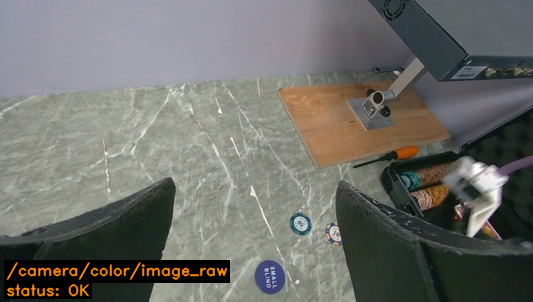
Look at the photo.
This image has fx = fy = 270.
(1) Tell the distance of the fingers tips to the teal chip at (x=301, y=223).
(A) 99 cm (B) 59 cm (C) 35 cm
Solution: (C) 35 cm
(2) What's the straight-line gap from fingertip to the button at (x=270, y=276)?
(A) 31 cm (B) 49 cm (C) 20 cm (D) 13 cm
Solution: (A) 31 cm
